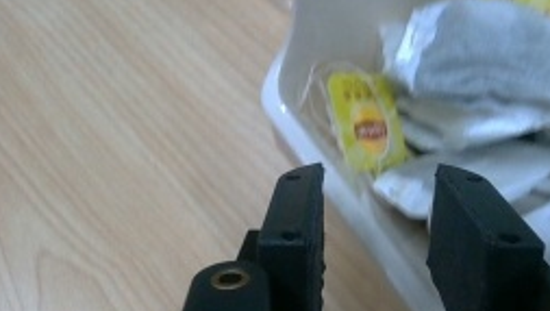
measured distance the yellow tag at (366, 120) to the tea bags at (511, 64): 4.5 centimeters
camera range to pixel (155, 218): 18.4 centimeters
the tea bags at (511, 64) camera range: 12.8 centimeters
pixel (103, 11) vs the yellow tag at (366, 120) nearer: The yellow tag at (366, 120)
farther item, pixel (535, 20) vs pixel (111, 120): Pixel (111, 120)
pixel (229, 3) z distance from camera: 25.8 centimeters
